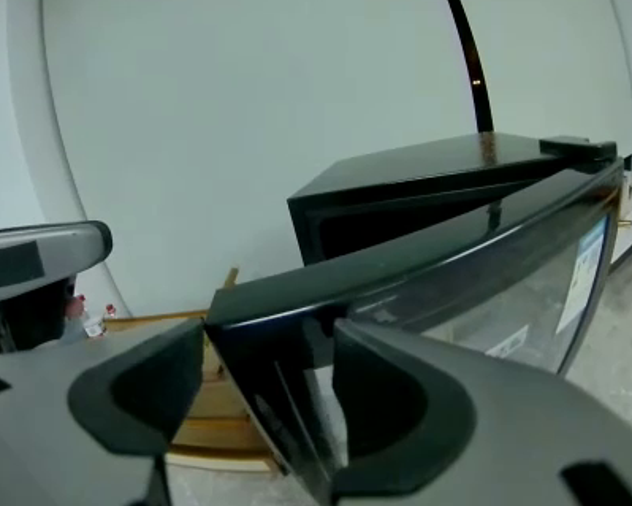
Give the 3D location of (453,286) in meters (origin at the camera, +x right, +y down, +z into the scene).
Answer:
(0.068, 0.018, 0.116)

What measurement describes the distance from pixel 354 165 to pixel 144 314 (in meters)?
1.162

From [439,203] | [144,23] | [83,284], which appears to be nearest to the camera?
[439,203]

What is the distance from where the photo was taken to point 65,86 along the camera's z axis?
0.491 meters

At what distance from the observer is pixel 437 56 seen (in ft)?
2.252

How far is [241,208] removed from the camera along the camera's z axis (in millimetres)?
834

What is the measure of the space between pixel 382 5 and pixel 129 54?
971 millimetres

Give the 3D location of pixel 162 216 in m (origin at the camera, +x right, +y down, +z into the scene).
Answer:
(-0.598, -0.126, 0.804)

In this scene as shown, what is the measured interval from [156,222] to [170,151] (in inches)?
11.74

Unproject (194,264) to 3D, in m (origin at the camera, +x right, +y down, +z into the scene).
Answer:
(-0.495, 0.060, 0.907)

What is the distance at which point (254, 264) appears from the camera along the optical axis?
36.93 inches

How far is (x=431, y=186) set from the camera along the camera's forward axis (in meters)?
0.253

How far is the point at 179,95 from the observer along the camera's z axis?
624mm

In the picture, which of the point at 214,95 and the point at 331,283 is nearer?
the point at 331,283

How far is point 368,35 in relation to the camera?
62.8cm

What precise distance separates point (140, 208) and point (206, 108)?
48.3 centimetres

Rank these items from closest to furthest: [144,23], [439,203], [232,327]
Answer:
1. [232,327]
2. [439,203]
3. [144,23]

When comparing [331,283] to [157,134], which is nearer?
[331,283]

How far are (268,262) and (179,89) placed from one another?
2.423 ft

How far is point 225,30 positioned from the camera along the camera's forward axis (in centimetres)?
54.9

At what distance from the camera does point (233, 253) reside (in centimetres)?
90.7

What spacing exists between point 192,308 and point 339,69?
1146 millimetres

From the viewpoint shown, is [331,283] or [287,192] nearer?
[331,283]
